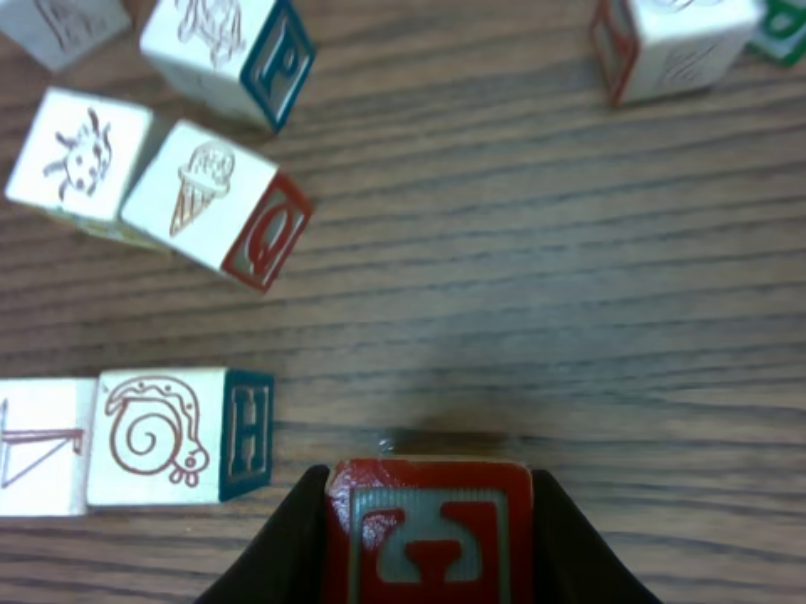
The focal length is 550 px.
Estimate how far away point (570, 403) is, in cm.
14.6
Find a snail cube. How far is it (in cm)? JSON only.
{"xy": [180, 452], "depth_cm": 11.9}
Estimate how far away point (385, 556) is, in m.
0.074
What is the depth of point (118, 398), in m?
0.122
